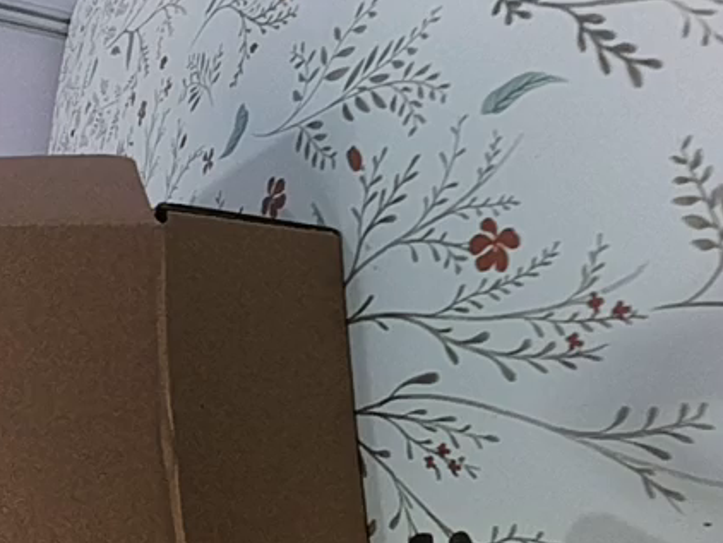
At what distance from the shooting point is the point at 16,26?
2.290ft

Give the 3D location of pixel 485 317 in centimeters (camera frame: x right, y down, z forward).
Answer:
(3.0, 1.1, 14.0)

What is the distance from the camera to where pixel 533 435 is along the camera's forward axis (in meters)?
0.127

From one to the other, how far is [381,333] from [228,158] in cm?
12.5

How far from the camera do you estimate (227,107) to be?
0.259m

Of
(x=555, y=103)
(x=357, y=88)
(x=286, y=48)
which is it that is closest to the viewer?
(x=555, y=103)

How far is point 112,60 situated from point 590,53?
447 millimetres

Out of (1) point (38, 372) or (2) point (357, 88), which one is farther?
(2) point (357, 88)

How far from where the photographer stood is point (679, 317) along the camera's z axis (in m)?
0.103

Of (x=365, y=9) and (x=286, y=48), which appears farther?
(x=286, y=48)

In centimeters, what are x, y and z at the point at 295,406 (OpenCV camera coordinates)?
(-1.9, 3.8, 16.1)

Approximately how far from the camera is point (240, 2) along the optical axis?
0.262 metres

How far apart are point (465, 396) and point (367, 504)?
0.178 feet

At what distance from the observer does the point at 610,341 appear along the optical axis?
0.374 feet

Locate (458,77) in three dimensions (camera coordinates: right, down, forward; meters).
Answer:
(0.026, -0.053, 0.151)

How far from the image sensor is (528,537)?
0.125 m

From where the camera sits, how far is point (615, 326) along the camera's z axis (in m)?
0.113

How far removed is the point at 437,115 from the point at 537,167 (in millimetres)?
38

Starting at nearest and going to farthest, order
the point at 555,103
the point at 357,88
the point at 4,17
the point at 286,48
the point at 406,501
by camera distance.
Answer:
the point at 555,103
the point at 406,501
the point at 357,88
the point at 286,48
the point at 4,17

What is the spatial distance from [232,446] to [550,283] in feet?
0.288

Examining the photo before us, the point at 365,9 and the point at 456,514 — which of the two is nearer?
the point at 456,514

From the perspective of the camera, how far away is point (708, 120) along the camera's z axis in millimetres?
99

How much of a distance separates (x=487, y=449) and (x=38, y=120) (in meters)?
0.794
